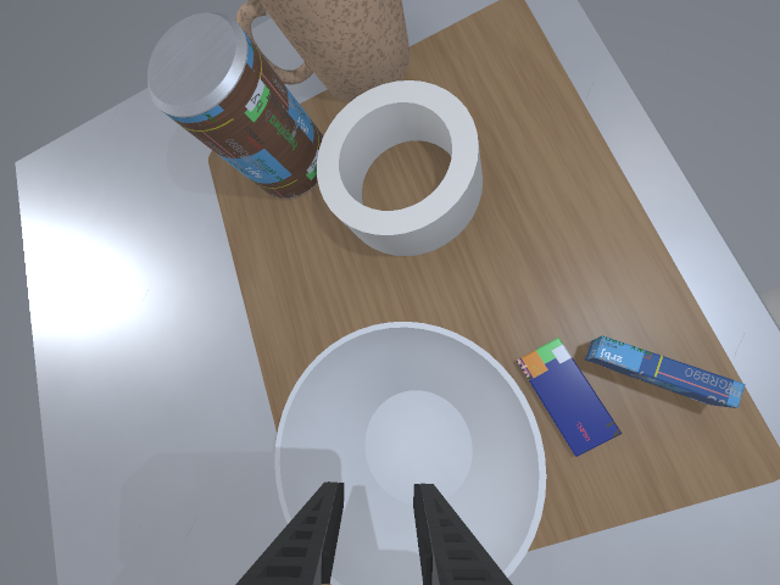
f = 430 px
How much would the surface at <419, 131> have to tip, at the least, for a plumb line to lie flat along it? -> Roughly 0°.
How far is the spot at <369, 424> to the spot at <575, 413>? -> Roughly 13.0 centimeters.
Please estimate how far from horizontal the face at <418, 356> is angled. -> Roughly 51°.
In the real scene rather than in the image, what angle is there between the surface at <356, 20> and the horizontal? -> Roughly 87°.
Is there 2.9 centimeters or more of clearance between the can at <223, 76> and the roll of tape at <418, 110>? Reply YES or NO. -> NO.
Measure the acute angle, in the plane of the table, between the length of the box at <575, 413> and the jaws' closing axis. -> Roughly 60°.
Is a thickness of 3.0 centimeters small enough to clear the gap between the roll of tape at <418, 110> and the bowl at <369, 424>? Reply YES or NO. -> YES.
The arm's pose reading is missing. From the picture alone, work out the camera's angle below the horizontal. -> Roughly 71°.
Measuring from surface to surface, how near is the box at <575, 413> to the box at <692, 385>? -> Roughly 0.6 centimeters.
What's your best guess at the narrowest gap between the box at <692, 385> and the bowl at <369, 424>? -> Roughly 4.8 centimeters.
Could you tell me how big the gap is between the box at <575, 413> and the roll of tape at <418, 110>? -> Roughly 9.4 centimeters.
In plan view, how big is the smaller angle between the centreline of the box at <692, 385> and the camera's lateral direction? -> Roughly 22°.
